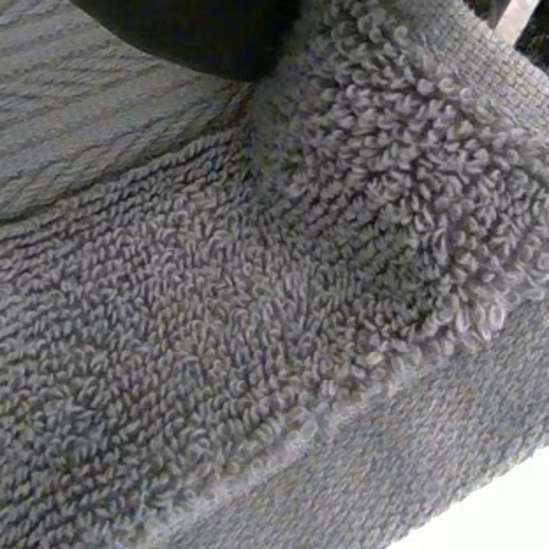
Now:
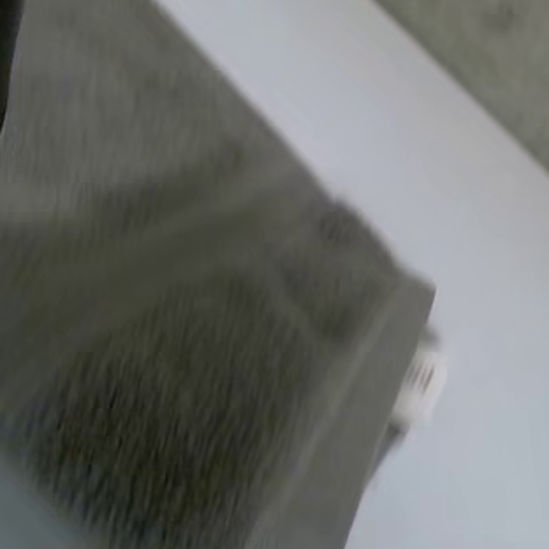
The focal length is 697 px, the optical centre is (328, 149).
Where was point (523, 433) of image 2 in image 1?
out of view
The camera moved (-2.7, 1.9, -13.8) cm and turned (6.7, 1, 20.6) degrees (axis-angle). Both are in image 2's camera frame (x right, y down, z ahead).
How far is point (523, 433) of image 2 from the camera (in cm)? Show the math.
In image 1: out of view, so can't triangulate
Depth by eye ≈ 43.0 cm
